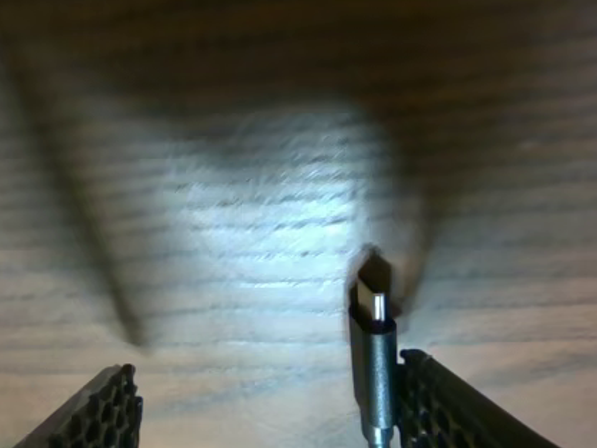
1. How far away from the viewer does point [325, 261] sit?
Estimated at 87 mm.
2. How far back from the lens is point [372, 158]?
Close to 73 mm.
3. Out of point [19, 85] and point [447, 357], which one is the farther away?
Point [447, 357] lies farther out.
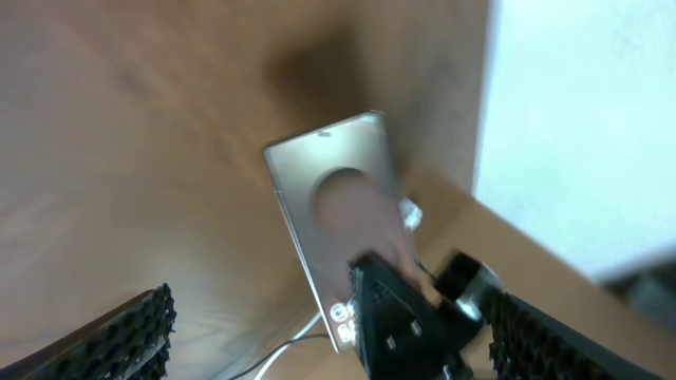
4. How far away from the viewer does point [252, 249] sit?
Estimated at 385 mm.
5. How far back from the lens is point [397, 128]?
Close to 440 mm.
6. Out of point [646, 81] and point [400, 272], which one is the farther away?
Point [646, 81] lies farther out.
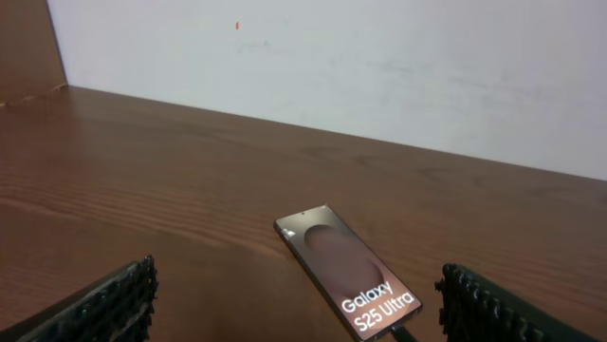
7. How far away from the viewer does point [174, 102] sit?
Estimated at 631 mm.
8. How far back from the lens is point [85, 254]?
Close to 289 mm.
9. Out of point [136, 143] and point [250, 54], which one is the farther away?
Point [250, 54] lies farther out.
